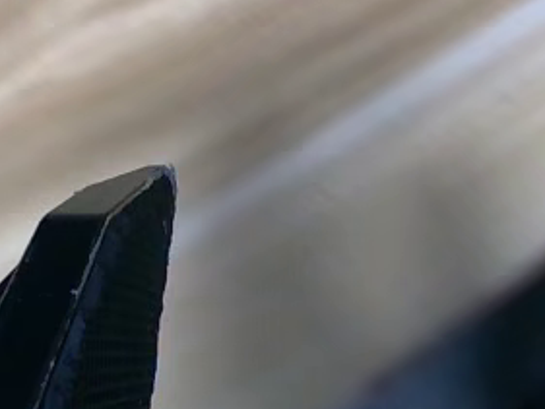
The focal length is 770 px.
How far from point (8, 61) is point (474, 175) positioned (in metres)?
0.125

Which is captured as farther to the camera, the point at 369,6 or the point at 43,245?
the point at 369,6

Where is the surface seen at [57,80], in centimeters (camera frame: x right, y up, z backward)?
(-5.6, 3.3, -20.0)

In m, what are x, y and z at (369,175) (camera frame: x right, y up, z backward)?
(0.022, 0.007, -0.176)

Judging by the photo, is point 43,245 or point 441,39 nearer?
point 43,245

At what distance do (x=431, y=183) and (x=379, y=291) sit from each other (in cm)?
2.8

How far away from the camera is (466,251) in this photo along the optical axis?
0.165 m

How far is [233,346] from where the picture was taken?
162 mm

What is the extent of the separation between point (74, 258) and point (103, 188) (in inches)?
0.83

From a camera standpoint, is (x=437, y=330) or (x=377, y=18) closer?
(x=437, y=330)

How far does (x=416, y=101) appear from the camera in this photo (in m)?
0.182

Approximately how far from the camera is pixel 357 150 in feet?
0.587

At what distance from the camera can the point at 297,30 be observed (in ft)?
0.645

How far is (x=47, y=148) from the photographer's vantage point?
0.191m

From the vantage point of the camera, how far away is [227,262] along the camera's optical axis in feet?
0.560

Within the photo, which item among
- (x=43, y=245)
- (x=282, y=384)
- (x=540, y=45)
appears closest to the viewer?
(x=43, y=245)

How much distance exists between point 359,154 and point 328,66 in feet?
0.087

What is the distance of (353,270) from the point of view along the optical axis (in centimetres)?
16.6

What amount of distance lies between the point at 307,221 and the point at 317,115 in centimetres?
2.8

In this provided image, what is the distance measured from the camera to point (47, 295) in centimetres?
7.3

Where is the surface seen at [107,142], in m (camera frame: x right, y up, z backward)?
(-0.040, 0.015, -0.189)

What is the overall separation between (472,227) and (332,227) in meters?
0.031

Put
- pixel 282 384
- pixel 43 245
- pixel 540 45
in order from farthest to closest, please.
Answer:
pixel 540 45
pixel 282 384
pixel 43 245
